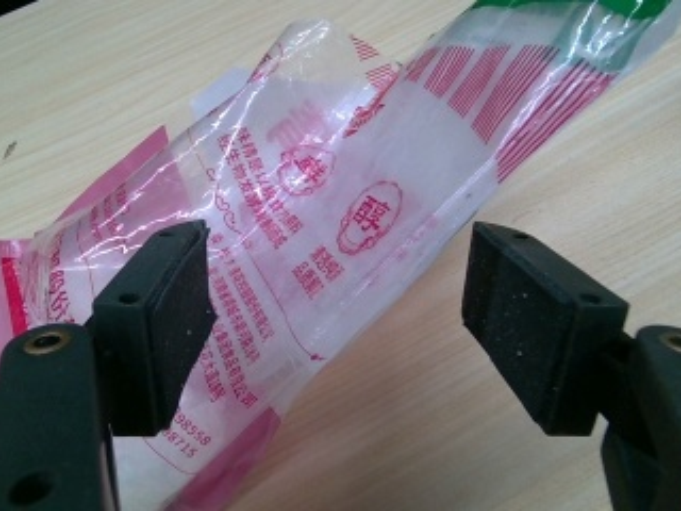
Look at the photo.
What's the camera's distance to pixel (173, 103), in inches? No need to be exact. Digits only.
10

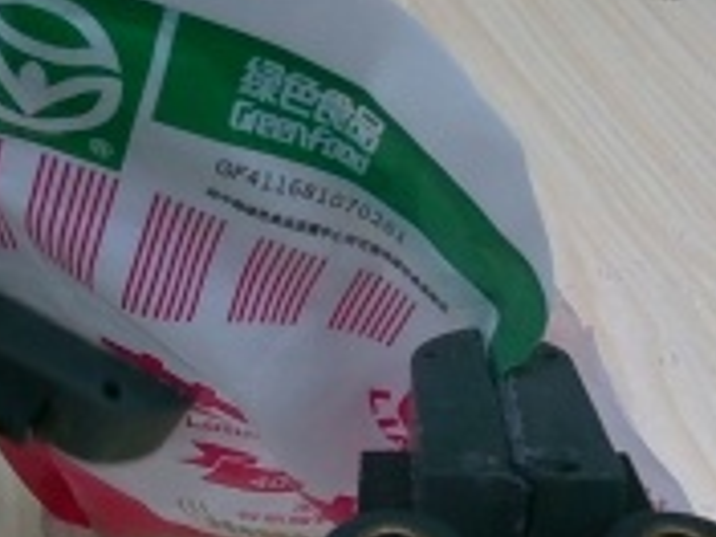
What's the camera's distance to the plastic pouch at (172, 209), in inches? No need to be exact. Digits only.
4

